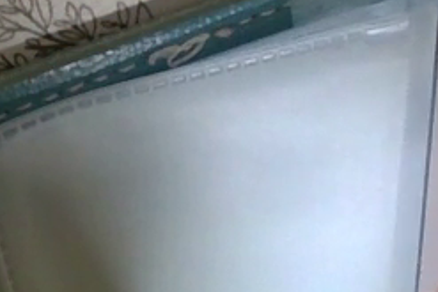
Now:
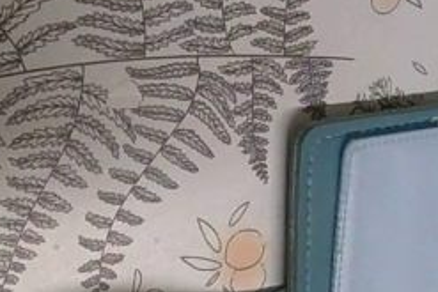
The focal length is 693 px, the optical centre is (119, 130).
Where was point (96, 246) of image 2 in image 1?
out of view
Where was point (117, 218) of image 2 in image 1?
out of view
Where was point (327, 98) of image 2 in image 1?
out of view
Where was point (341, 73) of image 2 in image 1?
out of view
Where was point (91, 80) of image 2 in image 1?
out of view
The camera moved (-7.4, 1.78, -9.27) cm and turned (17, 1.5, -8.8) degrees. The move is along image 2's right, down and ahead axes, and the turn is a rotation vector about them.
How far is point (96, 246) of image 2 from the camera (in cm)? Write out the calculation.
Match in image 1: out of view, so can't triangulate
Estimated depth ≈ 14.4 cm
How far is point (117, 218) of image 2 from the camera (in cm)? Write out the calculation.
Match in image 1: out of view, so can't triangulate
Estimated depth ≈ 14.5 cm
